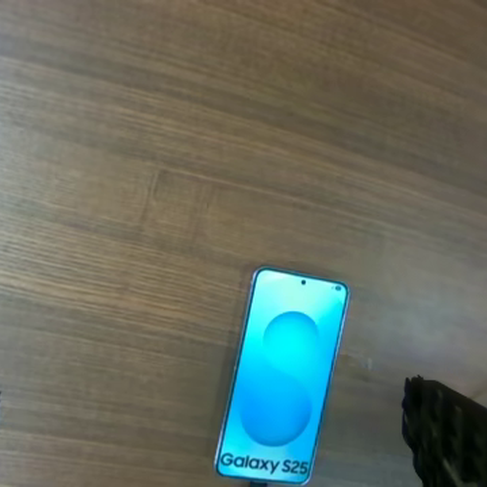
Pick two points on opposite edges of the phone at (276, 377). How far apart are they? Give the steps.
Physical span ~ 6.9 cm
Edge pixels: (235, 369), (328, 388)
Span in the image = sqrt((328 - 235)**2 + (388 - 369)**2) = 95 px
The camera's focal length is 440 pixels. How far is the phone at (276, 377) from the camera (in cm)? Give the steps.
Depth = focal length * physical span / span in the image = 440 * 6.9 / 95 = 32.0 cm
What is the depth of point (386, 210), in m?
0.322
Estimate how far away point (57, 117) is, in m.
0.275
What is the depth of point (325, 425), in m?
0.319
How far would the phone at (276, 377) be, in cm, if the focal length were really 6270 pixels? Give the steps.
Depth = focal length * physical span / span in the image = 6270 * 6.9 / 95 = 455.4 cm
